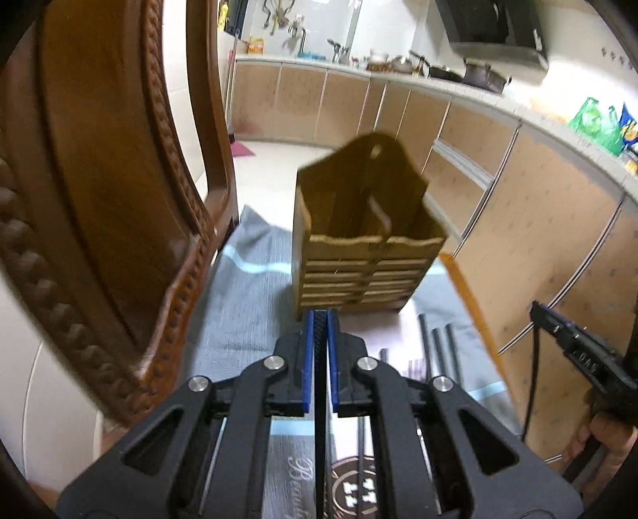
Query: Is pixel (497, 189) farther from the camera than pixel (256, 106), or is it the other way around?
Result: That would be pixel (256, 106).
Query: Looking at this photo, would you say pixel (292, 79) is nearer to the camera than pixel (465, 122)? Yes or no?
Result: No.
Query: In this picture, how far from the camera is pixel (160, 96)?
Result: The camera is 12.6 cm from pixel (160, 96).
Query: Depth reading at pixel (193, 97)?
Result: 20.8 cm from the camera.
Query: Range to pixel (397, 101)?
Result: Depth: 126.4 cm.
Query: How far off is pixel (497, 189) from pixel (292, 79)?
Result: I'd say 179.1 cm.
